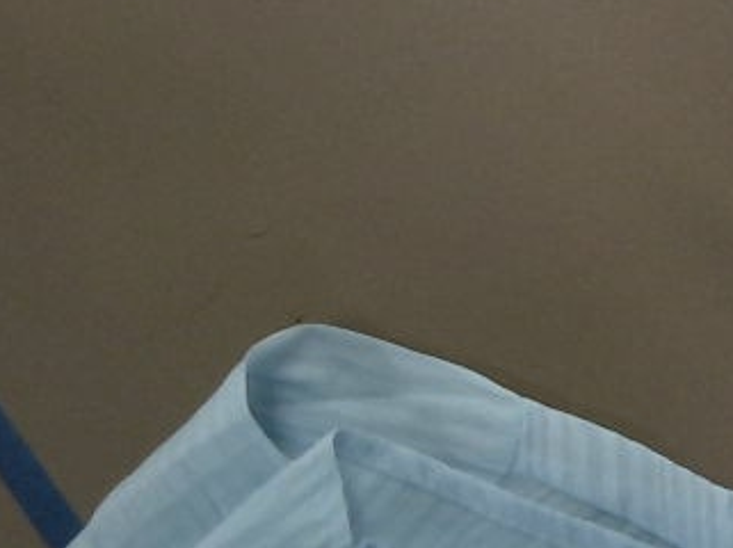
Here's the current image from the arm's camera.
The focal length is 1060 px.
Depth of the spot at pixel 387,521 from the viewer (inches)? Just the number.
9.0
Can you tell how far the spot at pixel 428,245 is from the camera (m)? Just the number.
0.229
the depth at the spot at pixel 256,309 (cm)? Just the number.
23.9
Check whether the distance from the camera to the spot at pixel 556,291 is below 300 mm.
Yes
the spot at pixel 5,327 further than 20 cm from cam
Yes
